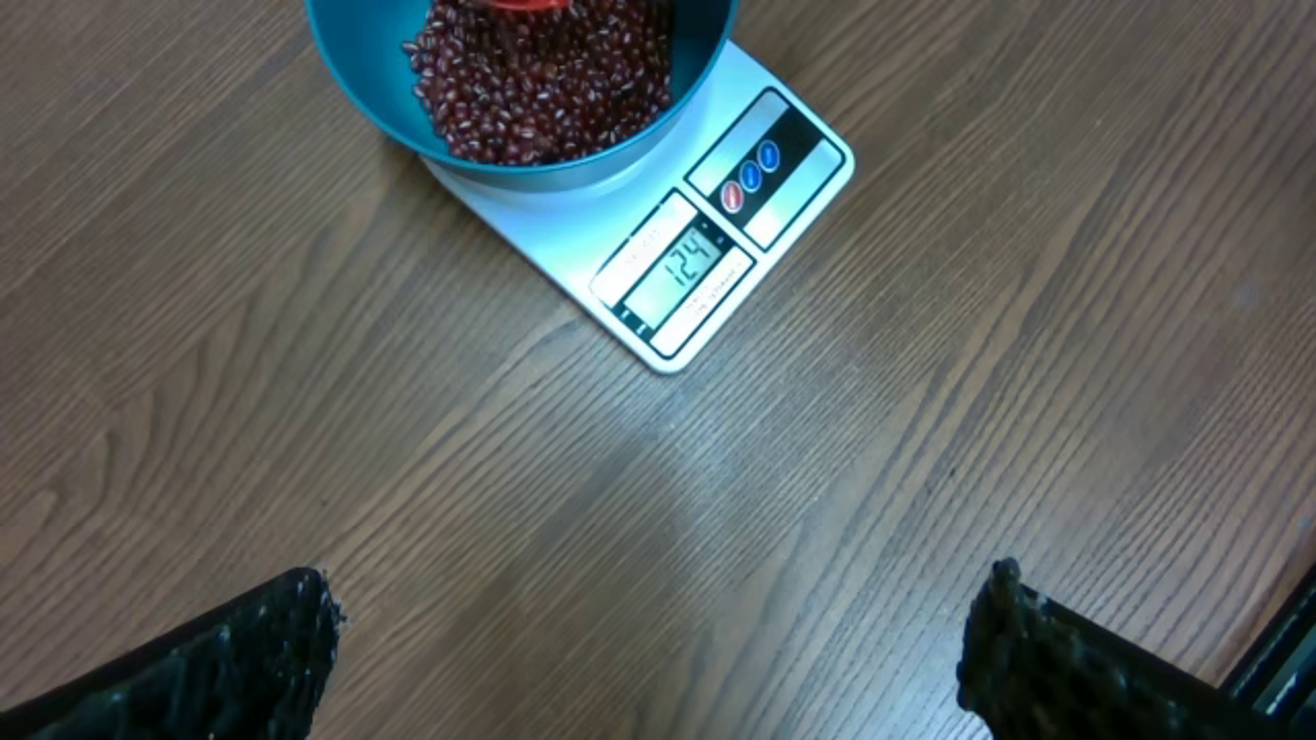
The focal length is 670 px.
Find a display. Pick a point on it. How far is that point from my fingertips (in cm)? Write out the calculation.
Where the fingertips would meet: pixel (654, 608), depth ~ 9.5 cm
Display: pixel (683, 266), depth ~ 32.9 cm
Forward = object depth - fingertip depth = 32.9 - 9.5 = 23.4 cm
Right of the fingertips ~ 1.2 cm
Down from the fingertips ~ -8.6 cm
Distance = sqrt(forward**2 + right**2 + down**2) = sqrt(23.4**2 + 1.2**2 + (-8.6)**2) = 25.0 cm
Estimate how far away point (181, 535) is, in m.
0.323
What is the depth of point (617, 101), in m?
0.304
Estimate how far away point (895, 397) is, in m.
0.342
